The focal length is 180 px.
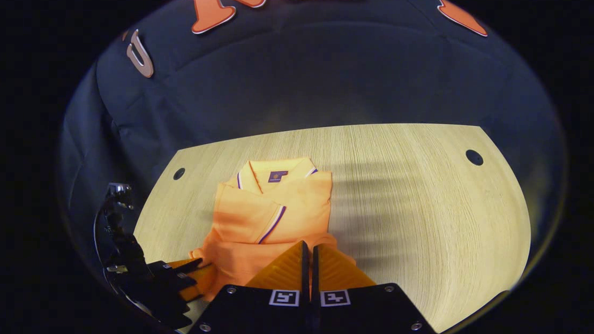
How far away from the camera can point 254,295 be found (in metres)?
0.062

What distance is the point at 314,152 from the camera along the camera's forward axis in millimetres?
393

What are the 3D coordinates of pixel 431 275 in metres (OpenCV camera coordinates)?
(0.188, 0.175, 0.137)

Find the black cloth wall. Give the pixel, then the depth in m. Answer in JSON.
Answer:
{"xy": [310, 82], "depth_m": 0.333}

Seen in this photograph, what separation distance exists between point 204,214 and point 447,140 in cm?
61.6

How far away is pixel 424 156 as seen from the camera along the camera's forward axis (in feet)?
0.967

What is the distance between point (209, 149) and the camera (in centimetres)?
55.7

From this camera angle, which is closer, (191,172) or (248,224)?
(248,224)

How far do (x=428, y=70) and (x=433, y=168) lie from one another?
0.243 meters

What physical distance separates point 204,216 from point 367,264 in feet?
1.110

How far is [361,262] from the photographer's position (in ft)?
0.647

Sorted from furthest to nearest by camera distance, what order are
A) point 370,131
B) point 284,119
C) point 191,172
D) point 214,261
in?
1. point 191,172
2. point 284,119
3. point 370,131
4. point 214,261

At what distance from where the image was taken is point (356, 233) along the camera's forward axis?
0.233 m

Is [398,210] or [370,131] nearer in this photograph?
[398,210]

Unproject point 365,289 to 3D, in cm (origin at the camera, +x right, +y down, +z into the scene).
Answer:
(3.4, 7.2, 6.2)

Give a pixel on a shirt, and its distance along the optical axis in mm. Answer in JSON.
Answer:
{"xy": [268, 211], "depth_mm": 295}

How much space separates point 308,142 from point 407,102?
0.904ft

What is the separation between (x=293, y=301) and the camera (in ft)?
0.192

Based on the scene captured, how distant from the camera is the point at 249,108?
1.378 ft
